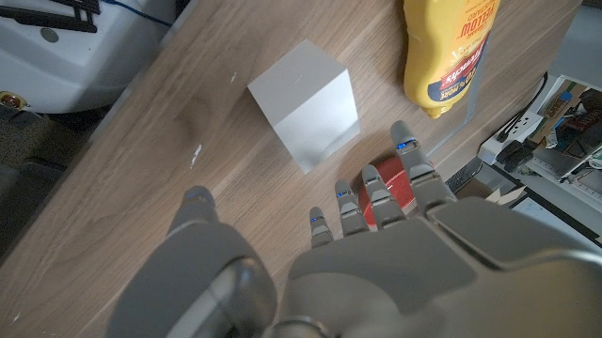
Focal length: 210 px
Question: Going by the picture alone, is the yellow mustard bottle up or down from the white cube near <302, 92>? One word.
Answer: up

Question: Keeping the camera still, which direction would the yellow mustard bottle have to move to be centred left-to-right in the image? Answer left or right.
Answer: left

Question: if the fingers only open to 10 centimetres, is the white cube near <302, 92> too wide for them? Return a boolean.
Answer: false

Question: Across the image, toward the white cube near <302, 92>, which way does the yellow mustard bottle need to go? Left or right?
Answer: left

